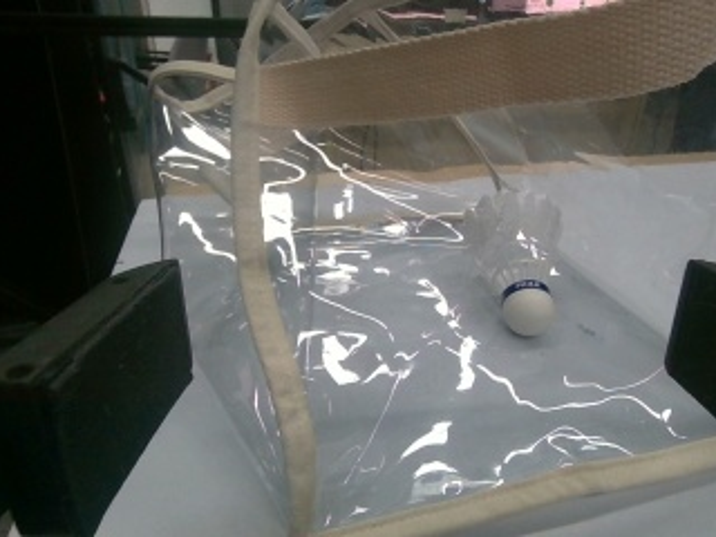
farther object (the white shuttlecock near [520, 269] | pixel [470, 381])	the white shuttlecock near [520, 269]
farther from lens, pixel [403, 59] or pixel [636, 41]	pixel [403, 59]
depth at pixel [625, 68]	4.0 in
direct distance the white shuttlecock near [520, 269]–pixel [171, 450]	8.5 in
